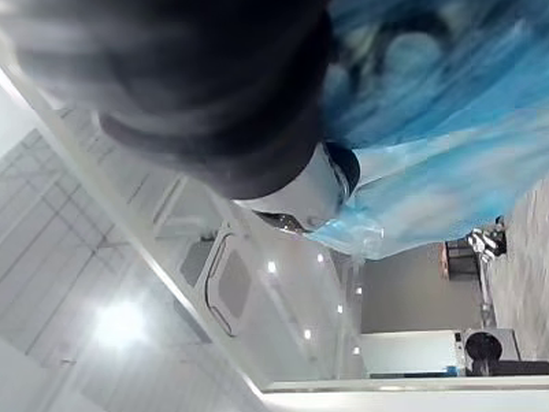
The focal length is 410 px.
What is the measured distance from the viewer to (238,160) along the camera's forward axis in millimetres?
65

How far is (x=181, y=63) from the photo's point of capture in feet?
0.17

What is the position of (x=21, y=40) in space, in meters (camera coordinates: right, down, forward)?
(-0.028, -0.019, 0.050)

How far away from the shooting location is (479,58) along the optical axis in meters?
0.07

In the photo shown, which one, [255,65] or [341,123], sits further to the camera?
[341,123]

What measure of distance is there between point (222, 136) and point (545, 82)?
0.07m

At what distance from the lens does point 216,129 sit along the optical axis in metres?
0.06

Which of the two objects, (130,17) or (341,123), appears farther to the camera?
(341,123)

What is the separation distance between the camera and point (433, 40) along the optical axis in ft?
0.24

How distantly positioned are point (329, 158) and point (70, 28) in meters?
0.05

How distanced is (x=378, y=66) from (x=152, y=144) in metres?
0.04

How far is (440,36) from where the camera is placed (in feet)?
0.24

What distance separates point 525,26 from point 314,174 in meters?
0.05

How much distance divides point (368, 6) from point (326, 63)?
0.044ft

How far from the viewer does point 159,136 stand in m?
0.06

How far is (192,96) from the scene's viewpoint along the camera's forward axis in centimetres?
5.6

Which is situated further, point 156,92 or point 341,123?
point 341,123

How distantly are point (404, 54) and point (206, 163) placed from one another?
0.04 m

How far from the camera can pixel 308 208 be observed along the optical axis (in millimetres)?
126

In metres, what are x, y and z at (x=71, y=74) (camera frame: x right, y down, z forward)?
(-0.024, -0.016, 0.052)

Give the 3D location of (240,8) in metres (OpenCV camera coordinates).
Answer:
(-0.004, -0.023, 0.048)
